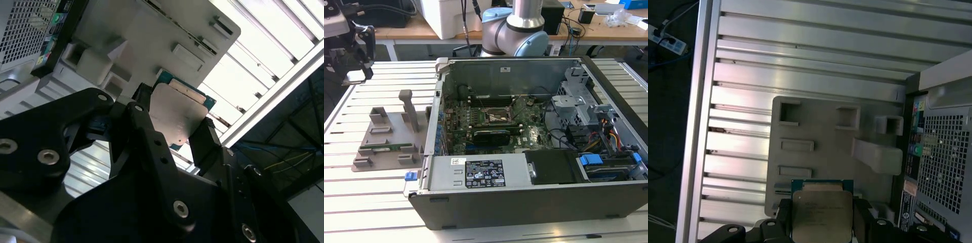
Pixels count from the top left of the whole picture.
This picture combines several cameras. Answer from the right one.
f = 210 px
**Question:** How far away from the viewer does the grey tray @ (x=815, y=128) sit?
A) 27.8 in
B) 54.6 in
C) 14.1 in
**Answer:** C

**Question:** How far away from the viewer does the spot at (x=712, y=61) sit?
A) 14.1 in
B) 6.6 in
**Answer:** A

**Question:** How far away from the viewer does the spot at (x=701, y=178) sit?
A) 14.1 in
B) 6.6 in
**Answer:** A

**Question:** How far away from the viewer does the spot at (x=888, y=64) sit?
A) 14.5 in
B) 3.7 in
C) 9.2 in
D) 5.9 in
**Answer:** A

**Question:** How far away from the viewer does the spot at (x=701, y=172) sit?
A) 14.1 in
B) 8.0 in
C) 44.2 in
D) 25.0 in
**Answer:** A

**Question:** How far away from the viewer does the spot at (x=863, y=185) sit?
A) 14.2 in
B) 8.2 in
**Answer:** A

**Question:** Would the spot at (x=693, y=11) be farther from the viewpoint than the slatted table @ (x=800, y=48)?
A) No
B) Yes
**Answer:** B

**Question:** Find the distance between the slatted table @ (x=800, y=48) and the grey tray @ (x=815, y=128).
A) 5.6 in
B) 11.7 in
C) 2.7 in
D) 24.5 in
**Answer:** A

